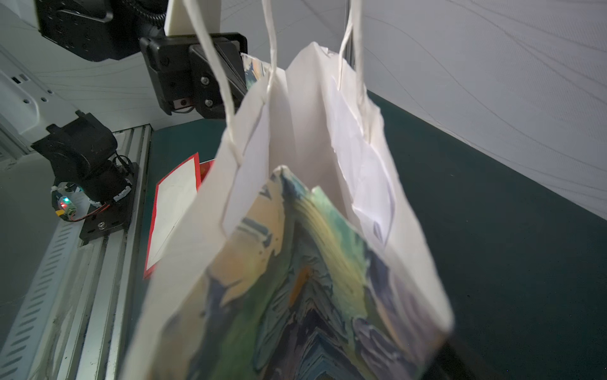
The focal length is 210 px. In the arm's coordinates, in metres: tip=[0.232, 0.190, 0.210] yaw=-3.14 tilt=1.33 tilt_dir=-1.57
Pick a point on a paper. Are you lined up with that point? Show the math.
Paper: at (178, 186)
Going straight down, the gripper lands at: (312, 307)
Offset right in the image ≈ -0.247 m
Offset up in the image ≈ 0.252 m
Image right, in the arm's axes = (cos(yaw), sin(yaw)) = (cos(-3.14), sin(-3.14)) = (-1.000, -0.002)
Image up, in the arm's axes = (-sin(yaw), cos(yaw)) = (0.002, -1.000)
Move = offset right × image right + offset up × image up = -0.247 × (-1.000, -0.002) + 0.252 × (0.002, -1.000) = (0.248, -0.252) m
New position = tip + move = (0.232, 0.190) + (0.248, -0.252) = (0.480, -0.062) m
Length of the move = √(0.248² + (-0.252)²) = 0.354 m
Lined up (within 0.02 m)? 0.354 ≥ 0.02, so no
